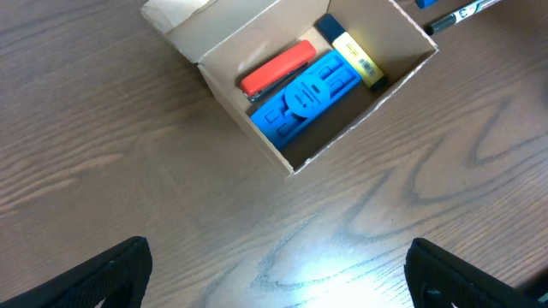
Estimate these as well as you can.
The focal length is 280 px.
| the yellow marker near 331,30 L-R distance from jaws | 7.2 centimeters right |
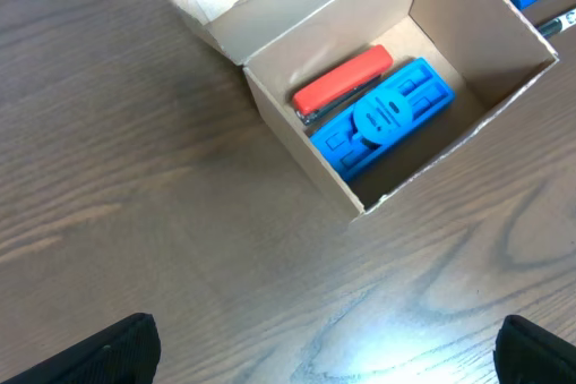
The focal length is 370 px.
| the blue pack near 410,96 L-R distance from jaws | 8.0 centimeters right |
